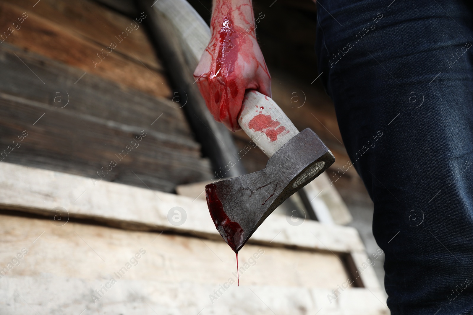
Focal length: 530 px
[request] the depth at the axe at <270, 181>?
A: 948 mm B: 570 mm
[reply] B: 570 mm
